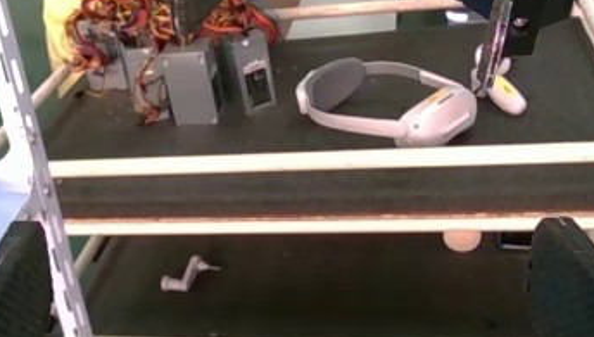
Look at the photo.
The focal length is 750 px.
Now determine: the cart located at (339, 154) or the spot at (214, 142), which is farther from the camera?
The spot at (214, 142).
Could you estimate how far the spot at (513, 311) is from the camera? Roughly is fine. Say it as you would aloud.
One hundred forty-two centimetres.
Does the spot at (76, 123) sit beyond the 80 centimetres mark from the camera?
Yes.
